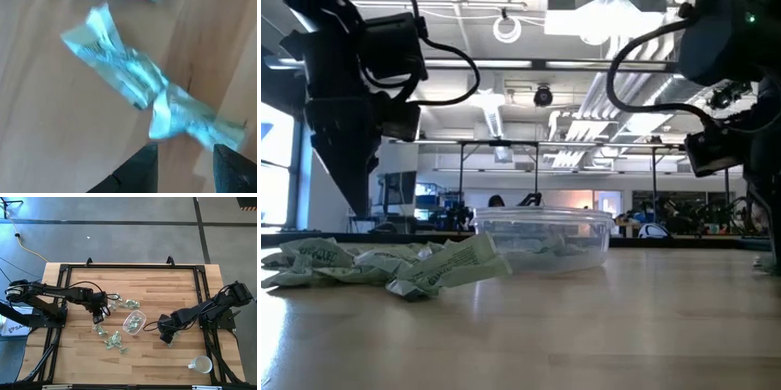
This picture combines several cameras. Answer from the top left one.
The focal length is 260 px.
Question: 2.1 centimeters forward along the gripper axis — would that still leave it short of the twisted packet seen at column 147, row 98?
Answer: Yes

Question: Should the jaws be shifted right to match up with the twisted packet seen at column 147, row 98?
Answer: No

